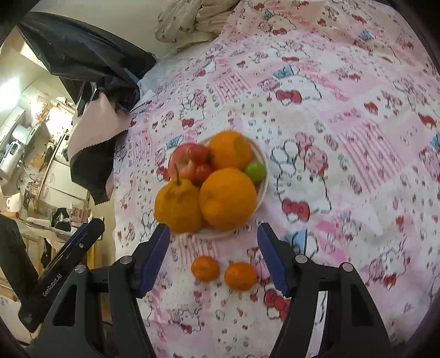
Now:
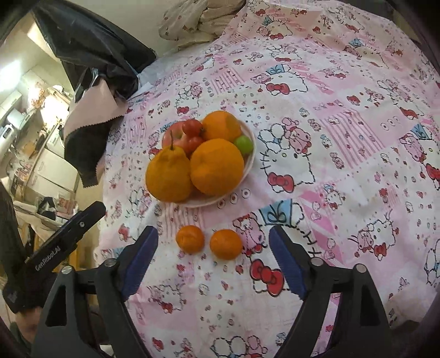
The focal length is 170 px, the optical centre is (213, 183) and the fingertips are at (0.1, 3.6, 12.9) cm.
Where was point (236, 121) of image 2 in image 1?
[245, 140]
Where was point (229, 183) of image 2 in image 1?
[242, 216]
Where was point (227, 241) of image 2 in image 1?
[241, 276]
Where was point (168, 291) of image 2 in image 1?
[186, 315]
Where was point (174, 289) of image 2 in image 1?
[192, 312]
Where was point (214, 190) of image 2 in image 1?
[226, 224]
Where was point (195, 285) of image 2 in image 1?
[211, 310]
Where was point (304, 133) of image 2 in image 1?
[320, 153]
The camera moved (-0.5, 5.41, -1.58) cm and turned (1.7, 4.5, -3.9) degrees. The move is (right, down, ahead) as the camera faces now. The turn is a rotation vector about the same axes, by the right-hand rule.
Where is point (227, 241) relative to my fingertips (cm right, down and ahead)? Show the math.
In image 1: (241, 276)
Lens distortion: too large to triangulate
Depth by eye ≈ 21.0 cm
Right of the camera ≈ 1.8 cm
Down from the camera ≈ 7.6 cm
Offset = (right, down, depth) − fingertips = (1.8, 7.6, 21.0) − (0.1, 3.6, 12.9) = (1.7, 4.0, 8.1) cm
Would the fingertips close on that exact spot? no
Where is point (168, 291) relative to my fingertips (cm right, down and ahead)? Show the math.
In image 1: (186, 315)
Lens distortion: too large to triangulate
Depth by eye ≈ 23.7 cm
Right of the camera ≈ -7.6 cm
Down from the camera ≈ 18.2 cm
Offset = (right, down, depth) − fingertips = (-7.6, 18.2, 23.7) − (0.1, 3.6, 12.9) = (-7.7, 14.6, 10.8) cm
Would the fingertips close on that exact spot? no
